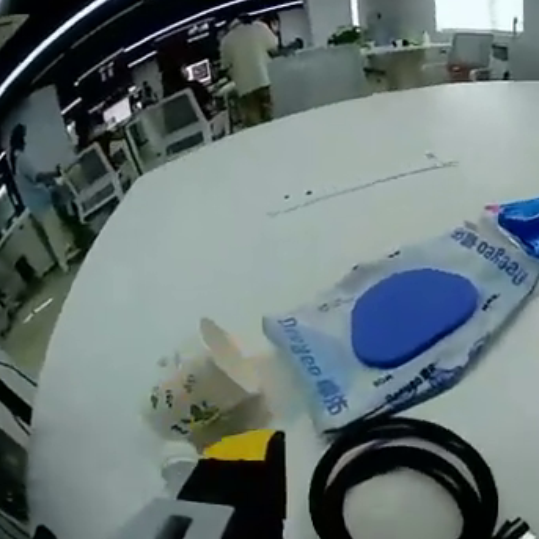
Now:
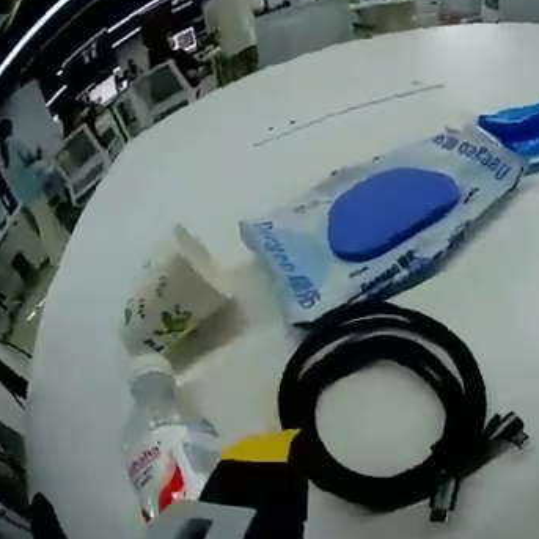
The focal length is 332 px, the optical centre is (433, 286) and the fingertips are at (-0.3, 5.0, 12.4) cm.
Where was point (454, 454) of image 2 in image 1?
out of view
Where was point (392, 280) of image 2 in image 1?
[415, 392]
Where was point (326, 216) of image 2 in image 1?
[349, 316]
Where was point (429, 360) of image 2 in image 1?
[447, 469]
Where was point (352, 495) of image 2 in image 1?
out of view
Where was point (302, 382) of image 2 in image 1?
[330, 488]
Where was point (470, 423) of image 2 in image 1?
[484, 526]
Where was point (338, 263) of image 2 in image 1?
[363, 369]
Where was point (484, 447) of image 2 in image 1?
out of view
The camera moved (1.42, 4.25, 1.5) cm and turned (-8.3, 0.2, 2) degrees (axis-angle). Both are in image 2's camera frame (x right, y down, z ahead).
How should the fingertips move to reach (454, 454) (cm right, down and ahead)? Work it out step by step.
In image 1: out of view, so can't triangulate
Estimated depth ≈ 13.6 cm
Right of the camera ≈ 0.9 cm
Down from the camera ≈ 7.6 cm
Offset = (right, down, depth) - fingertips = (0.9, 7.6, 13.6) - (-0.3, 5.0, 12.4) = (1.2, 2.6, 1.2) cm
Between the fingers? no
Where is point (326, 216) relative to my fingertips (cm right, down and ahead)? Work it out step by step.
In image 1: (349, 316)
Lens distortion: too large to triangulate
Estimated depth ≈ 23.7 cm
Right of the camera ≈ -8.1 cm
Down from the camera ≈ -5.3 cm
Offset = (right, down, depth) - fingertips = (-8.1, -5.3, 23.7) - (-0.3, 5.0, 12.4) = (-7.8, -10.3, 11.3) cm
Between the fingers? no
